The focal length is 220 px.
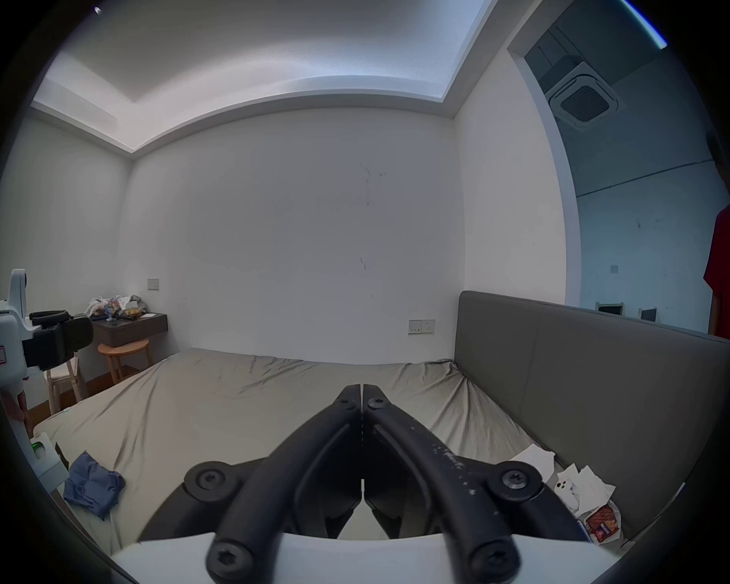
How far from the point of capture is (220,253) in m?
1.32

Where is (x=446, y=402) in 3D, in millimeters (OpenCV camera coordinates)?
(383, 519, 910)

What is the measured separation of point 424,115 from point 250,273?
5.693 feet

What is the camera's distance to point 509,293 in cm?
90.4

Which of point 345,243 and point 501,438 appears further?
point 345,243

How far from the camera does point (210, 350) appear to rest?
1.36m

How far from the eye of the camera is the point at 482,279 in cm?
115.2

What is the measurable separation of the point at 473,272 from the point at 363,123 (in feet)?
4.24

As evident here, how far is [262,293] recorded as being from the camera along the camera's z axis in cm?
135.6

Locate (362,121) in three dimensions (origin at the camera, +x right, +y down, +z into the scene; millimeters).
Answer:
(-15, -1239, 1288)

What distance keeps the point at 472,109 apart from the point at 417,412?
181.6 centimetres

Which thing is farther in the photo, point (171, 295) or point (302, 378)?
point (171, 295)

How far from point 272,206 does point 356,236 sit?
0.61m

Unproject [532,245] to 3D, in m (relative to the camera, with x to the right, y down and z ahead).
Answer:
(0.702, -0.195, 0.732)

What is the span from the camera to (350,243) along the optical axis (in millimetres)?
1353

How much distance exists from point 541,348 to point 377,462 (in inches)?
32.15

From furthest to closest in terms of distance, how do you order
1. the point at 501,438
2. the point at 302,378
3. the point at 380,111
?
the point at 380,111, the point at 302,378, the point at 501,438

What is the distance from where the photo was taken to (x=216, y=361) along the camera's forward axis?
1.20 metres

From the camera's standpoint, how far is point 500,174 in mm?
899

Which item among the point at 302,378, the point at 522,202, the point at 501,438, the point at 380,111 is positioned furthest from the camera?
the point at 380,111

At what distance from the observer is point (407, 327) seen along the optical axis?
1.40 m

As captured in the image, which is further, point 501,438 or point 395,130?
point 395,130

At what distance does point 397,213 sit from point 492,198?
597 mm
